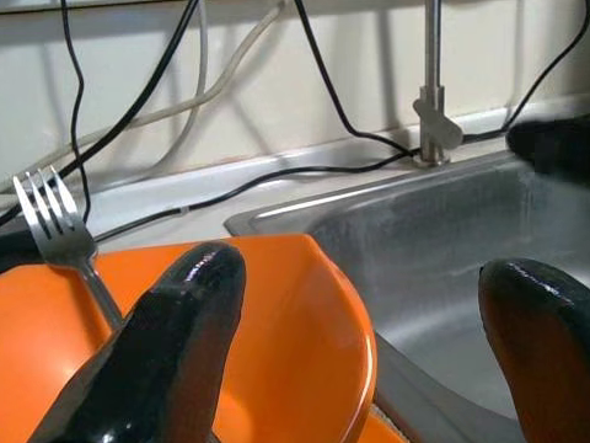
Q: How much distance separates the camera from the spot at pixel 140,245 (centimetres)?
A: 46.1 centimeters.
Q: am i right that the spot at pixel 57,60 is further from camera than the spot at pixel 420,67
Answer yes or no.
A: No.
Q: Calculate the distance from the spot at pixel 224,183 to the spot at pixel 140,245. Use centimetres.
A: 12.6 centimeters.
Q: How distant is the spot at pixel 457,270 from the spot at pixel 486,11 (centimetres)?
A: 33.3 centimeters.
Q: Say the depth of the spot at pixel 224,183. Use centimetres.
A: 55.0 centimeters.
